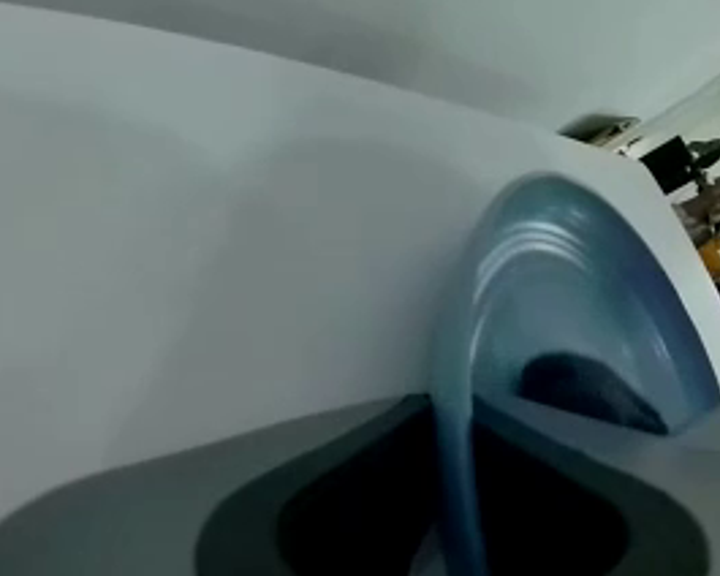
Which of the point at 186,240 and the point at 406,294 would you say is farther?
the point at 406,294

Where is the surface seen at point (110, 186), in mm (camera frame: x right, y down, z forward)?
(-66, -24, 100)

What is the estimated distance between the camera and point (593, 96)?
2.060 feet

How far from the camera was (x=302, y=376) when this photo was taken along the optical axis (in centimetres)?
12.0

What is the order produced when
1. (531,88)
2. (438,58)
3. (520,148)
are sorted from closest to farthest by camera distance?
(520,148), (438,58), (531,88)

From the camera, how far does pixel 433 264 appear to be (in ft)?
0.540

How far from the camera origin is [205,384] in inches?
4.08

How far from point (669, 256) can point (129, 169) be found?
564 millimetres

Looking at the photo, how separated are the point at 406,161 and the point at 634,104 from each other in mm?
1042

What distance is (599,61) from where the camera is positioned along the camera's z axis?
18.47 inches

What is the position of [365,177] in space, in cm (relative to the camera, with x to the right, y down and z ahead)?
(0.1, -4.2, 15.6)

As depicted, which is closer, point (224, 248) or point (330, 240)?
point (224, 248)

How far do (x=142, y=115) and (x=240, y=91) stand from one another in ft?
0.119

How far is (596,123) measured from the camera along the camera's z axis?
86.0cm

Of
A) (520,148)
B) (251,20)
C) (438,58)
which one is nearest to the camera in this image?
(251,20)

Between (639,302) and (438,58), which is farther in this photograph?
(438,58)

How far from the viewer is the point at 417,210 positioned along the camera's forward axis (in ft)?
0.552

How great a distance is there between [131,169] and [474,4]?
0.934ft

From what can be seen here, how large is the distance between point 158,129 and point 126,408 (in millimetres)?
76

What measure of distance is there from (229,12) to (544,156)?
0.784 ft

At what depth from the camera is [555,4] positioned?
290 millimetres

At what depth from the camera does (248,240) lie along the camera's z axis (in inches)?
4.75

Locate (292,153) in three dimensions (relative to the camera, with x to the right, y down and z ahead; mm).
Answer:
(-25, -46, 139)
